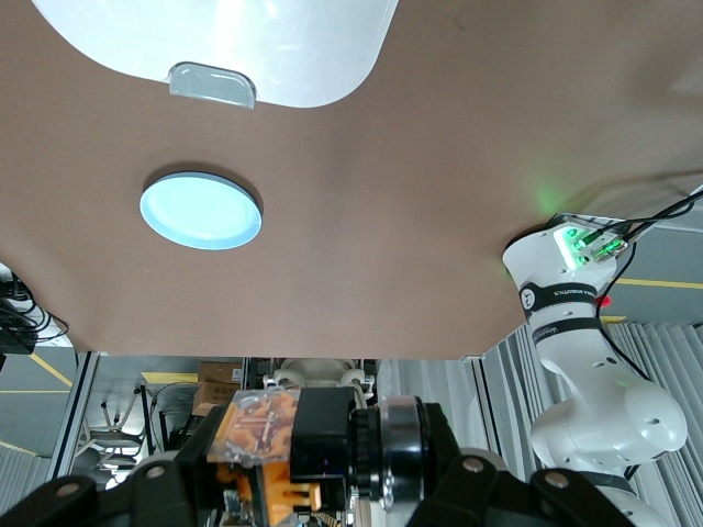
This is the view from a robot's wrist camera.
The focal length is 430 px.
> Camera-to-point at x=542, y=473 range, in inches?
Approximately 4.1 in
> For this image, is the point at x=377, y=231 less than 70 in away from the camera?
Yes
> The point at x=427, y=339 vs the point at x=115, y=262: is the first one farther from the camera?
Yes
> The point at x=377, y=231 to the point at x=542, y=473, how far, in inches?
Approximately 26.4 in
> Depth-wise, which is further back, the point at x=248, y=92 or the point at x=96, y=228?
The point at x=96, y=228
> How far apart are the point at x=115, y=262 and the point at x=96, y=228 in real space, point to point, in inches?
Approximately 4.3 in
> From this vantage point, how far off is the point at x=346, y=283, in inches?
Approximately 36.4 in
